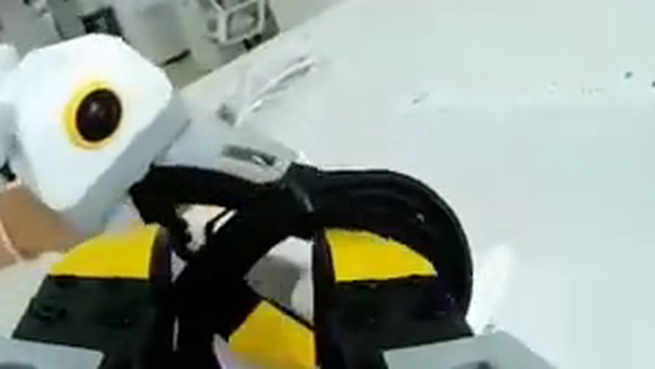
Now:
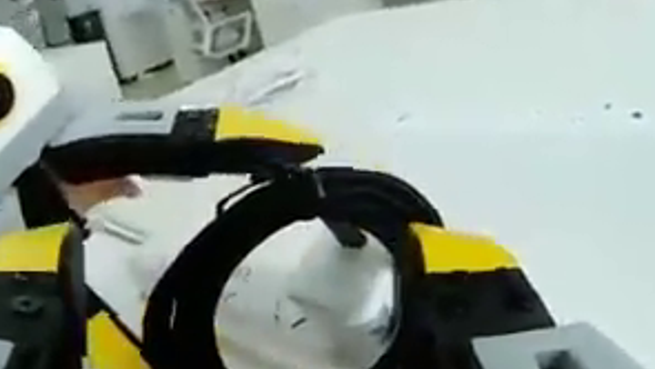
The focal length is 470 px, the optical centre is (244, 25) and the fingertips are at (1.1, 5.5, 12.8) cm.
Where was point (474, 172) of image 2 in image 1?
[490, 154]
